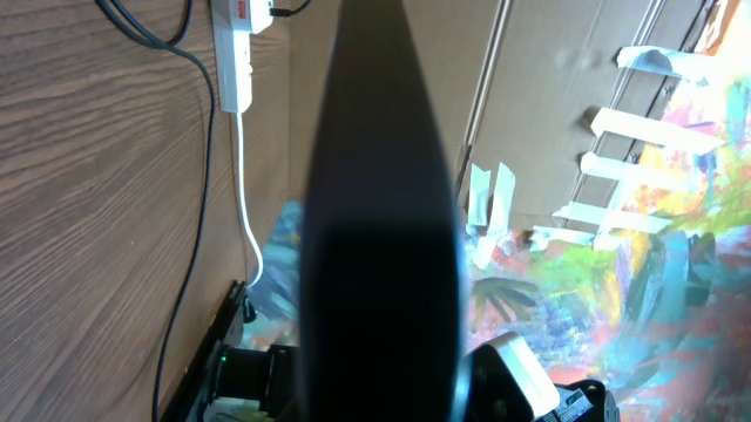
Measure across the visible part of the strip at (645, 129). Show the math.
True span ≈ 33.9 cm
Edge pixels: (592, 120), (722, 144)
Apparent span = √((722 − 592)² + (144 − 120)²) = 132 px
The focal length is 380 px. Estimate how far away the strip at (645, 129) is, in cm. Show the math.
Distance = focal length × true span / apparent span = 380 × 33.9 / 132 = 97.6 cm
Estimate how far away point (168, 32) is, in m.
0.34
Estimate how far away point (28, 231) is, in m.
0.23
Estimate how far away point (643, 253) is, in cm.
110.1
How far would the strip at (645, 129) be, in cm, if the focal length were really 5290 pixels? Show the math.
Distance = focal length × true span / apparent span = 5290 × 33.9 / 132 = 1358.6 cm
